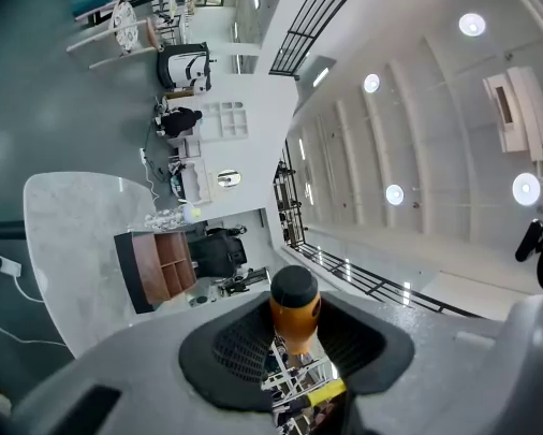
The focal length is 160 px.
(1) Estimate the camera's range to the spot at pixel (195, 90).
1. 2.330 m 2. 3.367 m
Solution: 2.
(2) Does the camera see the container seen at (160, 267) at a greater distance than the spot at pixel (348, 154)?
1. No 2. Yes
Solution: 1.
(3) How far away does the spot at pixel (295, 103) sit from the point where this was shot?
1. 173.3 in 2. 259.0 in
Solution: 1.
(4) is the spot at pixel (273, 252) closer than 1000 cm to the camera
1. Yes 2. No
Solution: 1.
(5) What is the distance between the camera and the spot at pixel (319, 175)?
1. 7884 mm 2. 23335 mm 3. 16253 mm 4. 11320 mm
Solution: 1.
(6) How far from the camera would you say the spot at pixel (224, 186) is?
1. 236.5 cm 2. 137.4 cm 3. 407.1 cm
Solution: 3.
